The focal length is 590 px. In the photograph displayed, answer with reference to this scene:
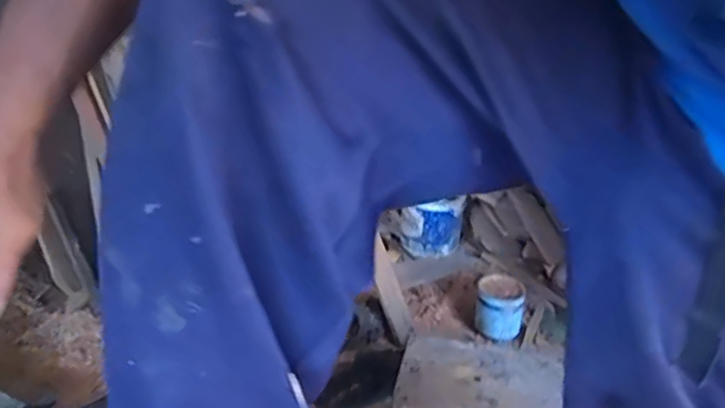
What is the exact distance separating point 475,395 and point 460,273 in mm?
673

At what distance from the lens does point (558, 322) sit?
1506 millimetres

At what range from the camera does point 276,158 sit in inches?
11.54

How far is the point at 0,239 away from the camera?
0.353 meters

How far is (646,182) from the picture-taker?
0.433 meters

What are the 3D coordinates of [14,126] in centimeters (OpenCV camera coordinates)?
(-21.5, -4.8, 36.7)

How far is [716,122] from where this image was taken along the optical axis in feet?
1.334

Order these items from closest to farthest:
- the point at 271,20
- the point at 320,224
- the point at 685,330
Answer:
the point at 271,20
the point at 320,224
the point at 685,330

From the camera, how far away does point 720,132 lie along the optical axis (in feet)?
1.340

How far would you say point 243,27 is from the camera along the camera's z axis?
0.271 metres

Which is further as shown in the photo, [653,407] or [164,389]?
[653,407]

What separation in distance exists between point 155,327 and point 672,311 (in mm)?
387

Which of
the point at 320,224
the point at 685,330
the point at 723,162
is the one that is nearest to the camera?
the point at 320,224

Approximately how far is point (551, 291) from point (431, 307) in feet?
1.081

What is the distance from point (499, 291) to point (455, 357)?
1.179 ft

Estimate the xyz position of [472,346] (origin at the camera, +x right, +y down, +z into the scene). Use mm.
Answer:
(226, 291, 1212)

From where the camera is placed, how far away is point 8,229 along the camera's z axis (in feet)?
1.168

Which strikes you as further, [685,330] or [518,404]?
[518,404]

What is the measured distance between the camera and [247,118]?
285 mm

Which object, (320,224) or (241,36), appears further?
(320,224)

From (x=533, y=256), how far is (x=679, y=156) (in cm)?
139.7

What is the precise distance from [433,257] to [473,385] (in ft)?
2.270

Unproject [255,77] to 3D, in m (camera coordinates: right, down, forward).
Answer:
(-0.050, -0.060, 0.279)
